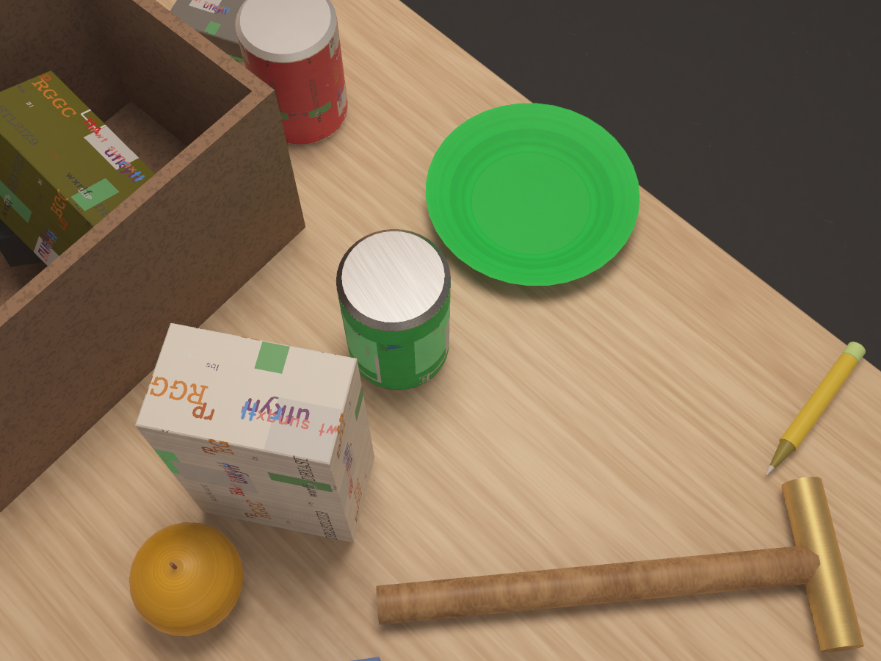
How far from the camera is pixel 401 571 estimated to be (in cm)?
69.9

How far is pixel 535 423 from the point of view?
74.3 cm

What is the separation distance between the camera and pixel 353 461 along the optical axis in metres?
0.631

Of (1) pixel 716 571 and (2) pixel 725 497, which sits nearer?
(1) pixel 716 571

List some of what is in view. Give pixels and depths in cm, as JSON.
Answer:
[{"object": "box", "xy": [59, 166], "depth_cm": 66.6}]

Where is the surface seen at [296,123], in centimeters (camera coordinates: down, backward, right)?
(-16.1, -81.1, -11.2)

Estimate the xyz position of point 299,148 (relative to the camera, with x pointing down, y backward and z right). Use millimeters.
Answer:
(-147, -841, -113)

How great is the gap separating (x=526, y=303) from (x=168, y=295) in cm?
26.1

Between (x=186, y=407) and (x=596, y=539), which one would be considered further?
(x=596, y=539)

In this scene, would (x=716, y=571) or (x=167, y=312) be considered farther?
(x=167, y=312)

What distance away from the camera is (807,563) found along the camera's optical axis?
67.7 centimetres

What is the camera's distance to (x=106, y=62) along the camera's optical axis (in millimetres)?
806

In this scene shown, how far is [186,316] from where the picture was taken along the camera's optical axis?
75.0 cm

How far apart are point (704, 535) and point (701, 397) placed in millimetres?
101

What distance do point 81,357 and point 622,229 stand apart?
398mm

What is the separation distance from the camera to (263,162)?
700mm

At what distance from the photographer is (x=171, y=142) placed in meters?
0.840

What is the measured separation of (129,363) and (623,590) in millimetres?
369
